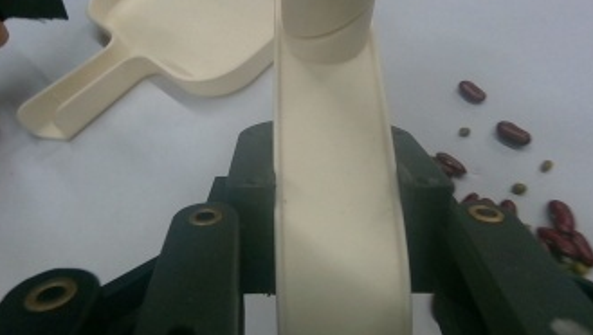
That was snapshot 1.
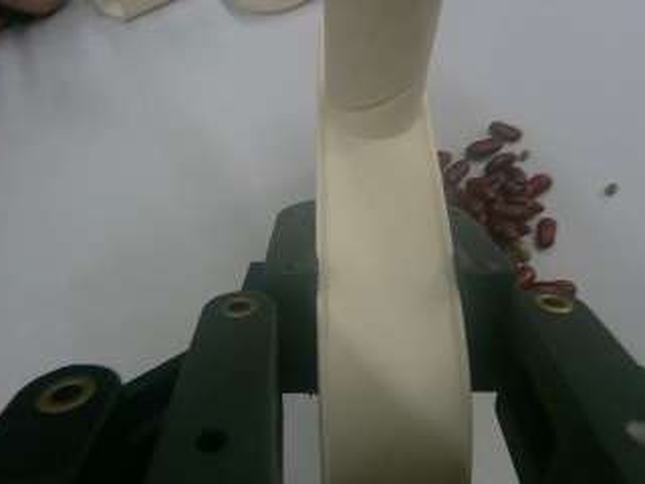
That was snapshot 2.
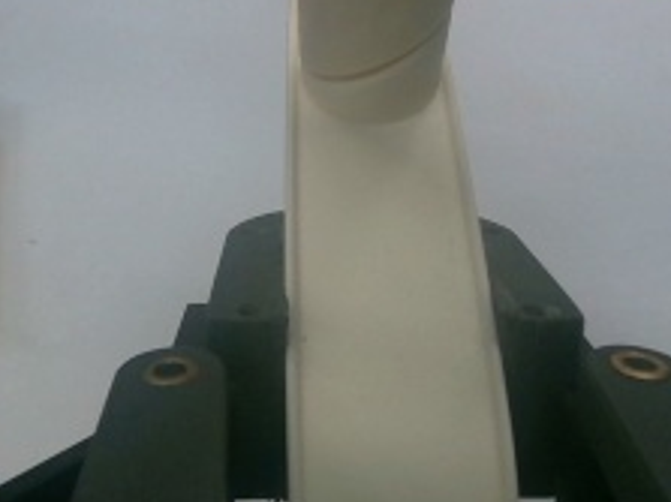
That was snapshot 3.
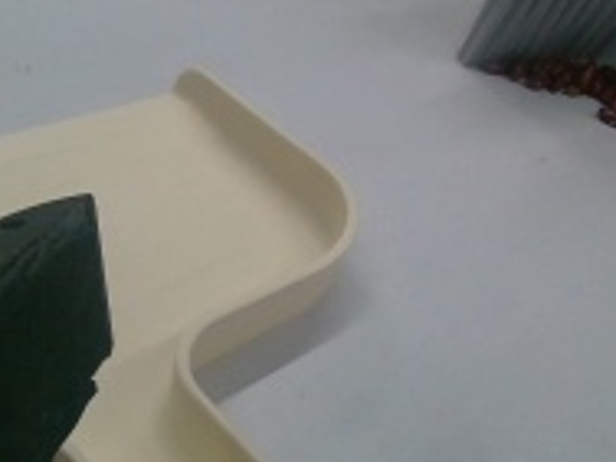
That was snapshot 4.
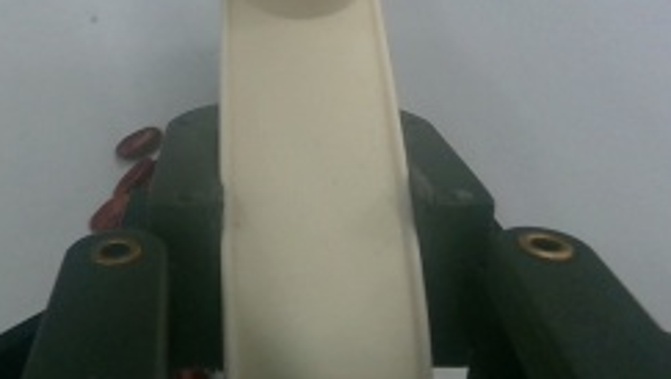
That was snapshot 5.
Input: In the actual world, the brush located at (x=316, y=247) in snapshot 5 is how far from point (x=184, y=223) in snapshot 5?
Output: Approximately 0.7 in.
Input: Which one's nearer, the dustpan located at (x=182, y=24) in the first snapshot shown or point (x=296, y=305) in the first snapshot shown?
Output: Should be point (x=296, y=305) in the first snapshot shown.
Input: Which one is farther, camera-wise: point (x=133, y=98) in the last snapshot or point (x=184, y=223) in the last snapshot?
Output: point (x=133, y=98) in the last snapshot
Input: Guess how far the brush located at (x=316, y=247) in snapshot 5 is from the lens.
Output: The brush located at (x=316, y=247) in snapshot 5 sits about 3.1 in away.
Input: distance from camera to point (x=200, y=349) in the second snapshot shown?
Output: Point (x=200, y=349) in the second snapshot shown sits about 2.5 in away.
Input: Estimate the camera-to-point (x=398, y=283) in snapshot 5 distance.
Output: The depth is 3.1 in.
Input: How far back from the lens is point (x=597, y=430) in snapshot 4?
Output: I'd estimate 6.6 in.
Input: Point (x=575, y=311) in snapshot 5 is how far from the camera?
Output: About 2.6 in from the camera.
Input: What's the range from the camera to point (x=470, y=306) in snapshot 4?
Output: Approximately 7.7 in.
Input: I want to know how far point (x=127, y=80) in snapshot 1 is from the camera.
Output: Somewhere near 9.9 in.
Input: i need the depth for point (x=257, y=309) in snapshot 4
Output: Approximately 6.3 in.
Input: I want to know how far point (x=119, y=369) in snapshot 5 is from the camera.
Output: I'd say 2.1 in.
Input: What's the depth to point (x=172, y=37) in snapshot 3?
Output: Approximately 15.4 in.
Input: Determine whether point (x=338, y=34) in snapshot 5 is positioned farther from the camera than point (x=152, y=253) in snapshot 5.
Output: Yes
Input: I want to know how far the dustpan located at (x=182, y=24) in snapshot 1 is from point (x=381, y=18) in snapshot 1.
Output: About 5.6 in, straight-line.
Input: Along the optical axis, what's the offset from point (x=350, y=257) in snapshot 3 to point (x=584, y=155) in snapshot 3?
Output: About 7.7 in further away.
